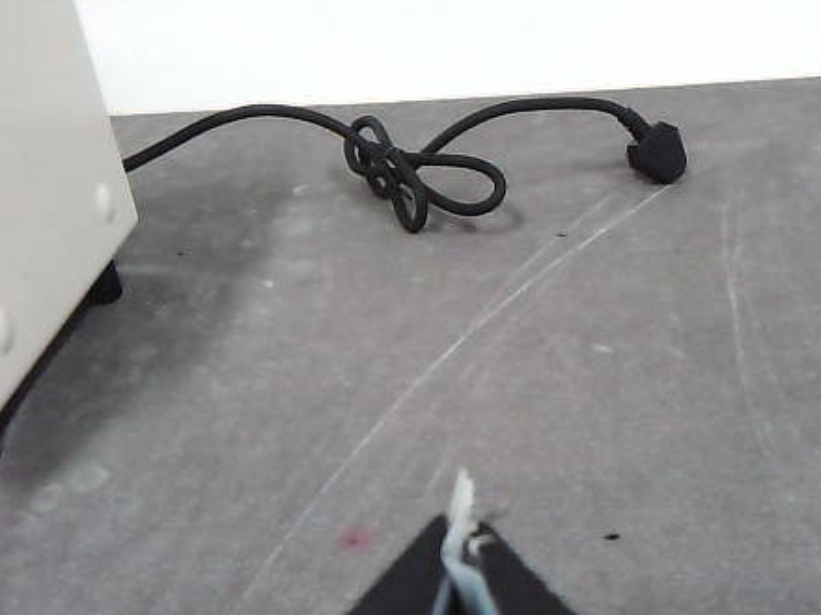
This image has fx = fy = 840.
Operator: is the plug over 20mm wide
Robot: Yes
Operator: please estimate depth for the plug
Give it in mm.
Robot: I'd say 516mm.
